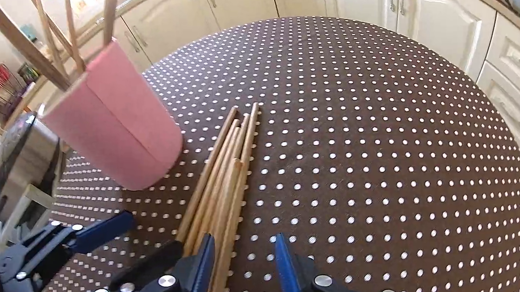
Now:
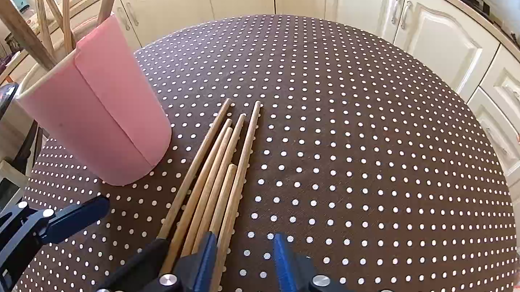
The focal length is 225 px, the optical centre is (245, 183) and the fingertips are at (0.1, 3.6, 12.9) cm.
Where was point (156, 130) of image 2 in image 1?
[167, 137]
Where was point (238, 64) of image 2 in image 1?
[239, 70]
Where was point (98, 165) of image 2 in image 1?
[117, 172]
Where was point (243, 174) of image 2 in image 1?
[246, 166]
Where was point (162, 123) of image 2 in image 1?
[173, 130]
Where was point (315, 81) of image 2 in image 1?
[311, 74]
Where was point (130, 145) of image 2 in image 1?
[145, 152]
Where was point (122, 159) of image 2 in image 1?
[136, 165]
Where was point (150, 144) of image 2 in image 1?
[163, 150]
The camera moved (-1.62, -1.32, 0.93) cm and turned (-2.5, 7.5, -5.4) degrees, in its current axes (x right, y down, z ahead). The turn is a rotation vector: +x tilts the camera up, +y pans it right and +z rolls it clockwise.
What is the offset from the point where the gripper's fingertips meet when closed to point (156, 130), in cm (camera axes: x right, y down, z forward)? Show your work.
Match in image 1: (167, 137)
Lens distortion: too large to triangulate
Depth by eye ≈ 14.7 cm
Right of the camera ≈ -6.3 cm
Down from the camera ≈ -3.8 cm
From the fingertips = (right, down, depth) - fingertips = (-6.3, -3.8, 14.7) - (0.1, 3.6, 12.9) = (-6.4, -7.4, 1.8) cm
Between the fingers? no
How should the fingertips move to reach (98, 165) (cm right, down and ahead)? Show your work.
Match in image 1: (117, 172)
Lens distortion: too large to triangulate
Depth by eye ≈ 12.9 cm
Right of the camera ≈ -10.0 cm
Down from the camera ≈ -1.3 cm
From the fingertips = (right, down, depth) - fingertips = (-10.0, -1.3, 12.9) - (0.1, 3.6, 12.9) = (-10.1, -4.9, 0.0) cm
Between the fingers? no
